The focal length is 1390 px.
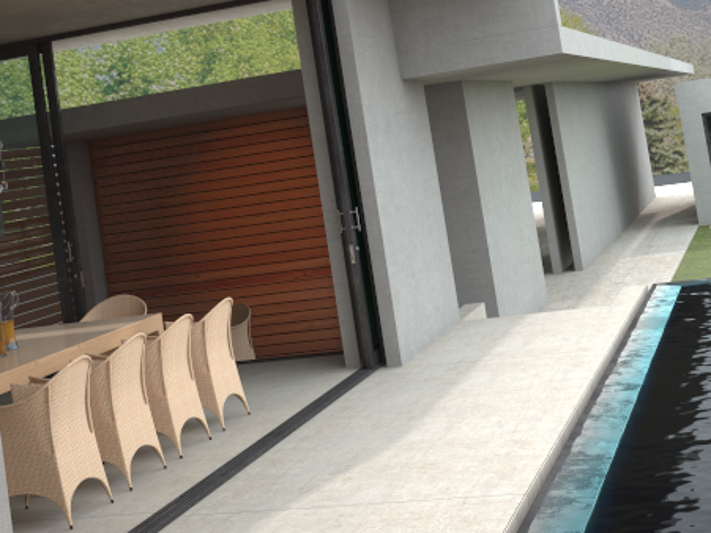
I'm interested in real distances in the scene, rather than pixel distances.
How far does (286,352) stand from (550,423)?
27.0 ft

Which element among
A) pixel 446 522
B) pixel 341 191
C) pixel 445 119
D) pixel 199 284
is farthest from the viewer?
pixel 199 284

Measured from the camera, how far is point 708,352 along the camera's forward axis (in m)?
10.3

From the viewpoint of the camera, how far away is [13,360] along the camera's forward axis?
29.6 ft

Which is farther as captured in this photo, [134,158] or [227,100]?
[134,158]

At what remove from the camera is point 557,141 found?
22.2 metres

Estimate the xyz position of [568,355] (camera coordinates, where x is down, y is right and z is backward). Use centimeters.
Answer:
(65, 161, -1096)

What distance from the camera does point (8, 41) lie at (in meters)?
13.0

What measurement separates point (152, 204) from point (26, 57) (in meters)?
4.10

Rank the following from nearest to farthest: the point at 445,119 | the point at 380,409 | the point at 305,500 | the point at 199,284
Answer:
the point at 305,500
the point at 380,409
the point at 445,119
the point at 199,284

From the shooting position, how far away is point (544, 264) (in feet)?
79.4

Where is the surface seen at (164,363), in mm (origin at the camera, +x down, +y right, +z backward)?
(609, -1226, -9125)

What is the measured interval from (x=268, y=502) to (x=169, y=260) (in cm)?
945

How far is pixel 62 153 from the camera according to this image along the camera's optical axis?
13136mm

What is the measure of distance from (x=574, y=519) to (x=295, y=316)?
33.1 feet

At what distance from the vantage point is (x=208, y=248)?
16.8 meters

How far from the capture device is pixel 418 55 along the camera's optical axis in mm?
12679

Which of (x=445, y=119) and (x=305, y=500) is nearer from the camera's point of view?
(x=305, y=500)

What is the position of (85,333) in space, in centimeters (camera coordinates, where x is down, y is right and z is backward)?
(46, -190, -997)

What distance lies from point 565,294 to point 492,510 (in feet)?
42.0

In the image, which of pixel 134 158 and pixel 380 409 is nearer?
pixel 380 409

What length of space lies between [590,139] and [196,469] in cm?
1809

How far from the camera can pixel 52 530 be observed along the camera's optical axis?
7.71 meters
